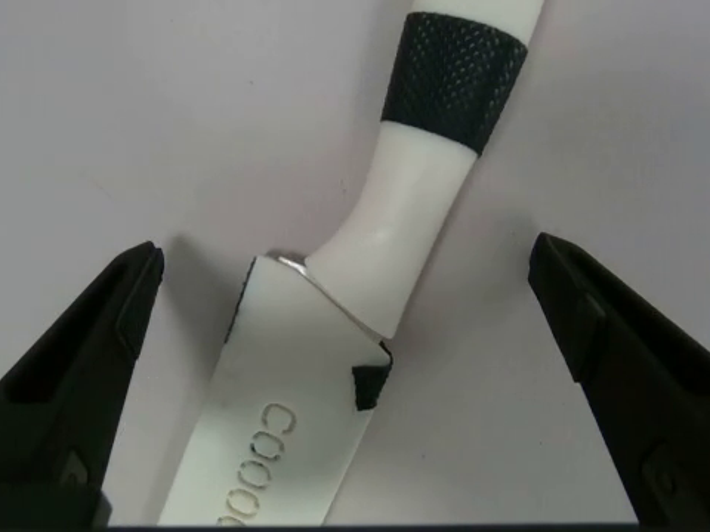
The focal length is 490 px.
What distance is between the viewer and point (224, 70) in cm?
12.6

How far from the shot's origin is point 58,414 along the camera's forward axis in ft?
0.222

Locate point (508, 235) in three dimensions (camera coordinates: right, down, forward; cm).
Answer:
(4.2, -0.8, 13.7)

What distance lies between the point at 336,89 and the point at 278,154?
0.023 metres

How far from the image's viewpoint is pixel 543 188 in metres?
0.135

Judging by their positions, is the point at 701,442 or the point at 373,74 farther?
the point at 373,74

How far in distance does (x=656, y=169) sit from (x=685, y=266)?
0.029m

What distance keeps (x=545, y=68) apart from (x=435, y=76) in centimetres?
3.8

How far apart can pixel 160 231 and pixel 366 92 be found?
0.224 feet

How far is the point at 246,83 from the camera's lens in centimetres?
12.7

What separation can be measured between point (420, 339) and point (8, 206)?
0.407ft

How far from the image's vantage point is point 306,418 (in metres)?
0.124

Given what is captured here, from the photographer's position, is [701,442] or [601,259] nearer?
[701,442]

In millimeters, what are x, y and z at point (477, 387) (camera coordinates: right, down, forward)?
(35, 35, 143)

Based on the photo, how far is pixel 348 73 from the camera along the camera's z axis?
0.417 ft

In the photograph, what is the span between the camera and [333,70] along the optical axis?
0.417ft

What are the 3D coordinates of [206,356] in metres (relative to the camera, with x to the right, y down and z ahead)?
(-0.044, 0.027, 0.138)

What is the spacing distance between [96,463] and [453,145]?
0.099 meters

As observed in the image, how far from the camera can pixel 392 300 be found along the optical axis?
4.85 inches

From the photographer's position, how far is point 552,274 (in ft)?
0.372
